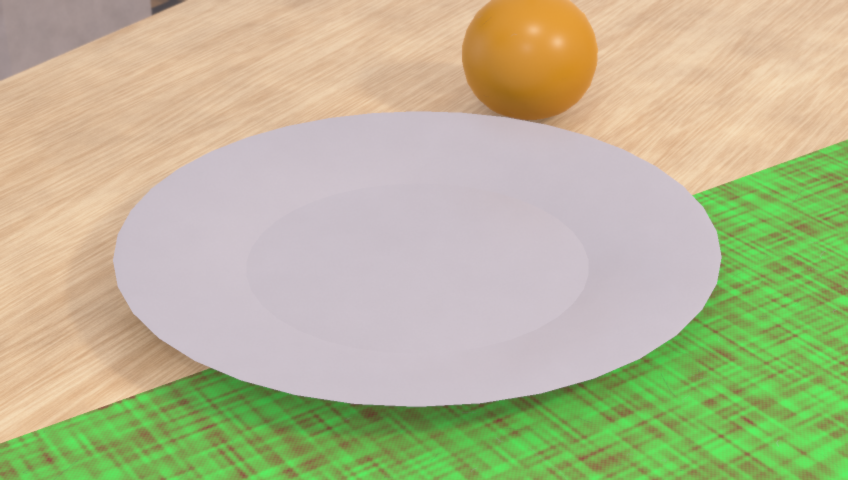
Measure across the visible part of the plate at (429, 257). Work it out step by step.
True size ≈ 24.2 cm
Edges: (115, 271), (719, 246)
Apparent size = √((719 − 115)² + (271 − 246)²) = 605 px
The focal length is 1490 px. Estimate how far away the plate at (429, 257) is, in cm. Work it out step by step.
Distance = focal length × true size ÷ apparent size = 1490 × 24.2 ÷ 605 = 59.6 cm
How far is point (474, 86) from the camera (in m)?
0.74
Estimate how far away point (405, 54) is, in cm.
83.7
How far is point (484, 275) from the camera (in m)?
0.61
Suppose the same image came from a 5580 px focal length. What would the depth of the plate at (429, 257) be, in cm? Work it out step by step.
Distance = focal length × true size ÷ apparent size = 5580 × 24.2 ÷ 605 = 223.2 cm
